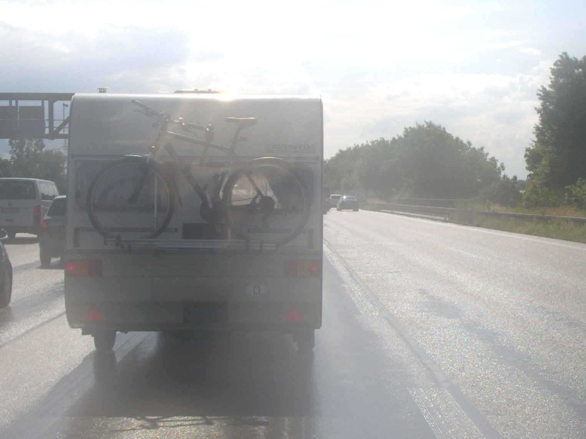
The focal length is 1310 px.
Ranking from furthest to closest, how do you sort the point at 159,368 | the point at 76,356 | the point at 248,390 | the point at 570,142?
the point at 570,142 → the point at 76,356 → the point at 159,368 → the point at 248,390

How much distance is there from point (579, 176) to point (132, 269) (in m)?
57.3

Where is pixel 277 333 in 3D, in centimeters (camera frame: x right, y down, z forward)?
(-13, 93, 1086)

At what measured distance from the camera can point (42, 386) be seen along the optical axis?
10678 millimetres

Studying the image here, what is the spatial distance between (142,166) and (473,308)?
26.7ft

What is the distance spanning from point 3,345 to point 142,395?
324cm

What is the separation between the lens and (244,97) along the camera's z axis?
436 inches

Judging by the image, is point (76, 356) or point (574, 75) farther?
point (574, 75)

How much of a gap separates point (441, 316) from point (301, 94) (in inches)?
241

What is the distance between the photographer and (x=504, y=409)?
9212mm

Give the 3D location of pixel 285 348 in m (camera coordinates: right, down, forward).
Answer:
(-0.06, 1.04, 10.69)

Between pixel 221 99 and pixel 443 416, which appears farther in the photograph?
pixel 221 99

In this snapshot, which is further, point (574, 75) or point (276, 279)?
point (574, 75)

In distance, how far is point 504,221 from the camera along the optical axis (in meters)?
63.5

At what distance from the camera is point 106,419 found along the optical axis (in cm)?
881

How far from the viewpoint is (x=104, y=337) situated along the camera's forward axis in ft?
36.0

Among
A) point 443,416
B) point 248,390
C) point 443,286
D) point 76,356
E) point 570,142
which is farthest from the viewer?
point 570,142

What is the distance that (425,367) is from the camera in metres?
11.9

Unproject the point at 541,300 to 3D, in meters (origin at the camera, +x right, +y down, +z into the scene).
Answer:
(3.57, 1.16, 18.85)

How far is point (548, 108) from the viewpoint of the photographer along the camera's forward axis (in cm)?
6764

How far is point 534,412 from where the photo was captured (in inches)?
364

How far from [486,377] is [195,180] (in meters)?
2.98

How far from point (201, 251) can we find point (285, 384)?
128 centimetres
